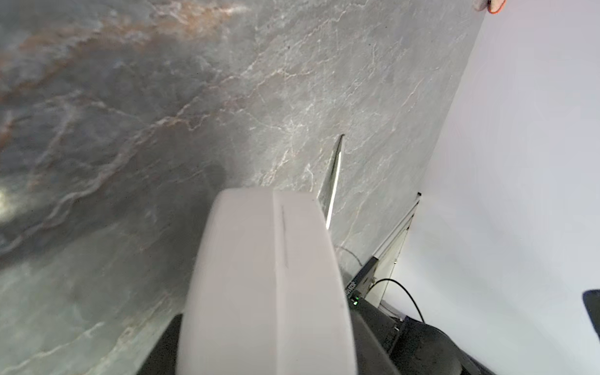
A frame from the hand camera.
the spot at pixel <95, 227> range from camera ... 99 mm
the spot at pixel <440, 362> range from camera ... 376 mm
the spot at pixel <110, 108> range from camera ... 86 mm
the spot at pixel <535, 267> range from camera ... 624 mm
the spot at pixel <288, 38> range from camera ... 139 mm
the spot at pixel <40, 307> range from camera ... 96 mm
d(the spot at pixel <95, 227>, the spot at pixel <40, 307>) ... 27 mm
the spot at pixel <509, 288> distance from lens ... 663 mm
